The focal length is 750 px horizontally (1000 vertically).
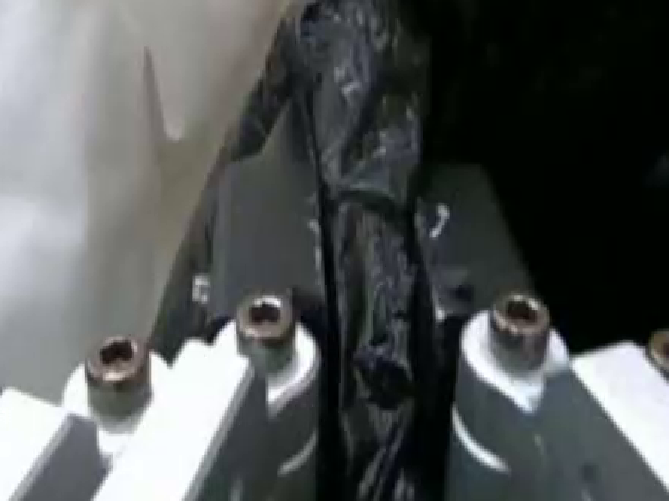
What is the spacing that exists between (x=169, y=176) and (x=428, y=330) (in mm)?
184

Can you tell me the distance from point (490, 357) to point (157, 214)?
0.184 metres

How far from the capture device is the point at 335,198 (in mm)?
116

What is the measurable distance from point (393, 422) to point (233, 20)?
8.96 inches

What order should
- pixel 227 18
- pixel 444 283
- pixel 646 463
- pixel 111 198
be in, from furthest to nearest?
pixel 227 18, pixel 111 198, pixel 444 283, pixel 646 463

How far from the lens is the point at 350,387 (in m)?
0.106

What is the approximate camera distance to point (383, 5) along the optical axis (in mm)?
129

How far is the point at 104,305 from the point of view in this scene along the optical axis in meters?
0.225

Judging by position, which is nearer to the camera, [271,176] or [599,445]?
[599,445]

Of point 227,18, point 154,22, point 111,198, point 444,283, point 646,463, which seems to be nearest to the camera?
point 646,463

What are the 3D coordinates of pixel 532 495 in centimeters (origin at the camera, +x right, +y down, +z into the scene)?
(2.5, 2.4, 10.1)

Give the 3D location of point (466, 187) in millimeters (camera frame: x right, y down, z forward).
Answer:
(21, -8, 124)

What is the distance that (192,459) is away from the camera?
7.9cm

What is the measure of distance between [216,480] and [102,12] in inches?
7.04

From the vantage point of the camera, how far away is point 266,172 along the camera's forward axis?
0.405 ft

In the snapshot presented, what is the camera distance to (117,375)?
0.093m

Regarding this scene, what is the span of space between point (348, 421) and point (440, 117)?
0.180ft

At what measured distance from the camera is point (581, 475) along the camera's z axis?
0.297 ft

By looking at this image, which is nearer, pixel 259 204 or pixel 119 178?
pixel 259 204

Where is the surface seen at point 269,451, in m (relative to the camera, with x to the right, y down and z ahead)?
(-0.008, 0.019, 0.096)

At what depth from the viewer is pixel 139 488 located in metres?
0.076

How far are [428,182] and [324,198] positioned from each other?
1.8 centimetres

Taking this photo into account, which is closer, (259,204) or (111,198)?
(259,204)
